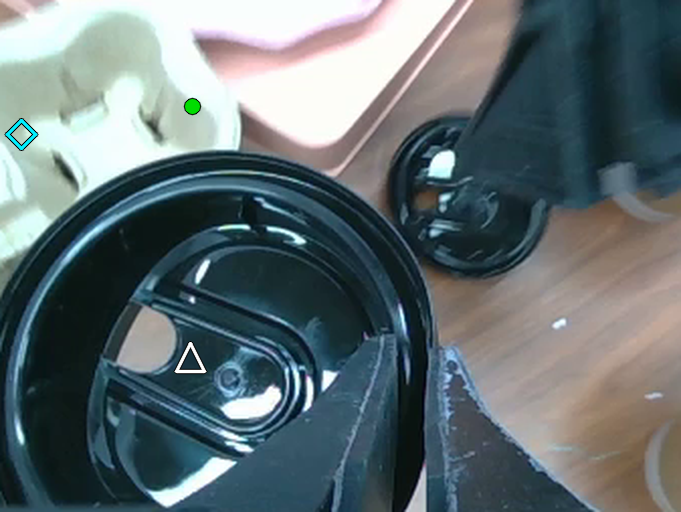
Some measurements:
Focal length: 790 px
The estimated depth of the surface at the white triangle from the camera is 17.4 cm.
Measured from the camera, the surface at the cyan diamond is 37.4 cm away.
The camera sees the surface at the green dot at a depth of 36.2 cm.
